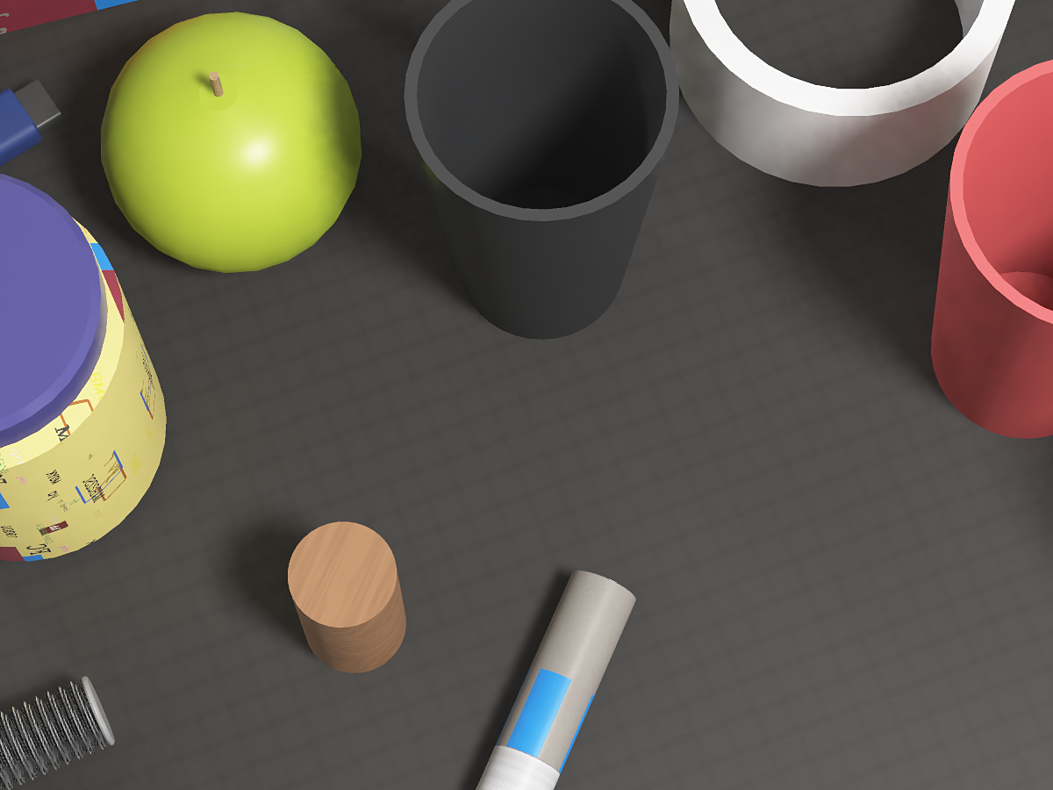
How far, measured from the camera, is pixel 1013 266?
0.758m

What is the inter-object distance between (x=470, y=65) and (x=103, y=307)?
0.112 metres

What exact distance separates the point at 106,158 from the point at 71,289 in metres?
0.087

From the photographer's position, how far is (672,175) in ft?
2.545

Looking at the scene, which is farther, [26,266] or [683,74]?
[683,74]

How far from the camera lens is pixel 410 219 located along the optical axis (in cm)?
77.2

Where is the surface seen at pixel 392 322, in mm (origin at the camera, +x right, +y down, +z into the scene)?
(-37, -20, 762)

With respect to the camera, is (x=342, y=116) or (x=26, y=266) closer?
(x=26, y=266)

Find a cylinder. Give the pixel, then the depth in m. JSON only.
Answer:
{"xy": [347, 596], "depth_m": 0.686}

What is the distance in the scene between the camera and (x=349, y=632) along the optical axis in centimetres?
68.8

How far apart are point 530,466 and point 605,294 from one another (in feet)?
0.167

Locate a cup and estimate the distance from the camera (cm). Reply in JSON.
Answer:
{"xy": [542, 146], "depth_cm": 74.8}

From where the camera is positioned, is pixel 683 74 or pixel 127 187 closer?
pixel 127 187

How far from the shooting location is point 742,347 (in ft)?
2.492

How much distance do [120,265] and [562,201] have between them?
0.124 m

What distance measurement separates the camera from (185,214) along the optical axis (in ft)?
2.358

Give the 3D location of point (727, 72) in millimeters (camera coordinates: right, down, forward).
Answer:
(53, -86, 735)

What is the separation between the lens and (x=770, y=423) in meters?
0.753

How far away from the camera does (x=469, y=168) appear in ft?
2.421
